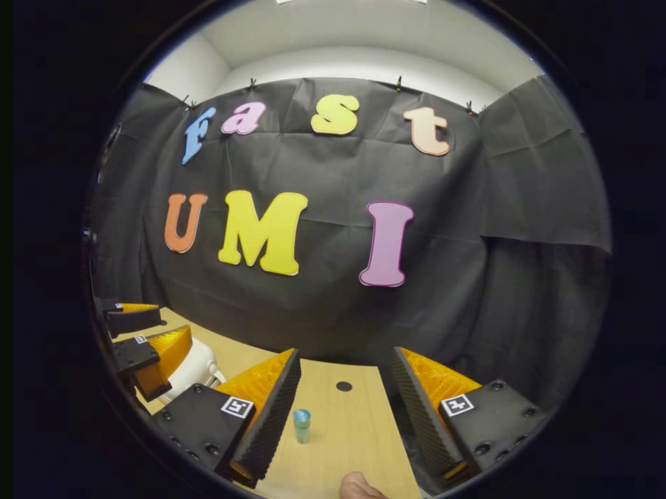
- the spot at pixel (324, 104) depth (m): 0.790
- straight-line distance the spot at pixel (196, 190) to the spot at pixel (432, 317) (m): 1.149
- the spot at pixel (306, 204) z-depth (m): 0.778
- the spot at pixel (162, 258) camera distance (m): 0.884
